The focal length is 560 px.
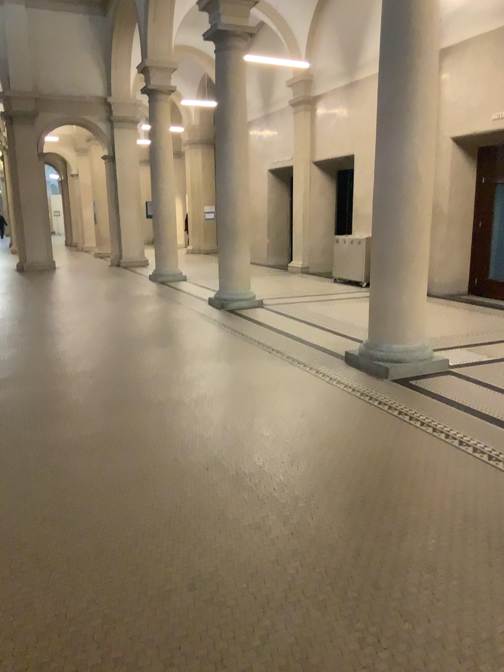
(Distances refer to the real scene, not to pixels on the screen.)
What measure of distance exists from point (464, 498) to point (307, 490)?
0.84m

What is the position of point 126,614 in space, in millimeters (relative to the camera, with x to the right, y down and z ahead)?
(-484, 1108, 2160)

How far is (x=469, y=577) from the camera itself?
7.76 ft

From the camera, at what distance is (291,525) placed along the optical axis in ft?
9.07

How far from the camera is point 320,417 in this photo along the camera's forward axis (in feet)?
13.8

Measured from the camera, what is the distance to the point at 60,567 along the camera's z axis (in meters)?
2.45

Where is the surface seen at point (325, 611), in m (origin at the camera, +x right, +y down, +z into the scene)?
(0.29, 1.10, 2.17)

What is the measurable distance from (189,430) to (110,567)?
1.59 m

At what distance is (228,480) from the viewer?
127 inches

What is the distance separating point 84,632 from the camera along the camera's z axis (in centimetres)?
207

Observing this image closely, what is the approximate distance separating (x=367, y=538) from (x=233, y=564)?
25.9 inches

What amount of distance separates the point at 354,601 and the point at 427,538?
0.60 m

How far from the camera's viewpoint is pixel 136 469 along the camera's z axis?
337 centimetres

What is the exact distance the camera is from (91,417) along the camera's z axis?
4.22 meters

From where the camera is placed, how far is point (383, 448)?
143 inches

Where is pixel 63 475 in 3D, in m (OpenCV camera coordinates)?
(-1.11, 0.87, 3.29)

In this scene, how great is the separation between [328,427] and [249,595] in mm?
1862
